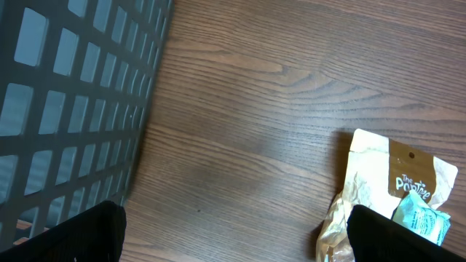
- Which way must you shift to be aligned with the packet at (x=424, y=220): left or right?
- right
- How far above or below the gripper's pointing line is the packet at (x=424, y=220) in the wrist camera image, in cm?
- down 11.3 centimetres
